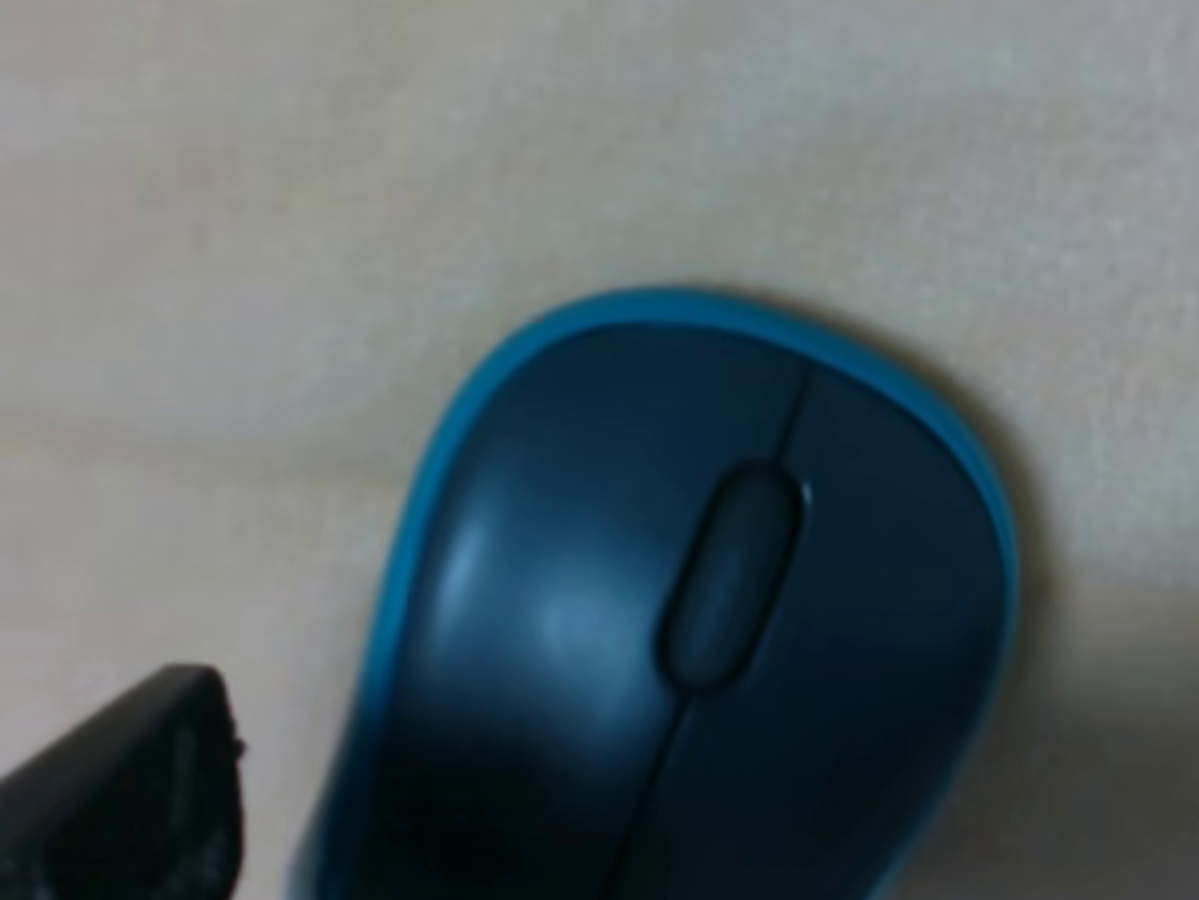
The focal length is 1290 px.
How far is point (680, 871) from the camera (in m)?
0.122
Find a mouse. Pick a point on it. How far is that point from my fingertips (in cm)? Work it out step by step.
Where the fingertips would meet: at (709, 749), depth: about 12.0 cm
Mouse: at (690, 642), depth: about 11.5 cm
Forward = object depth - fingertip depth = 11.5 - 12.0 = -0.5 cm
Right of the fingertips: about -0.2 cm
Down from the fingertips: about -1.1 cm
Total distance = sqrt(forward^2 + right^2 + down^2) = sqrt((-0.5)^2 + (-0.2)^2 + (-1.1)^2) = 1.2 cm
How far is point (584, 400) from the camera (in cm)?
11.7
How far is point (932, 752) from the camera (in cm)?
12.3
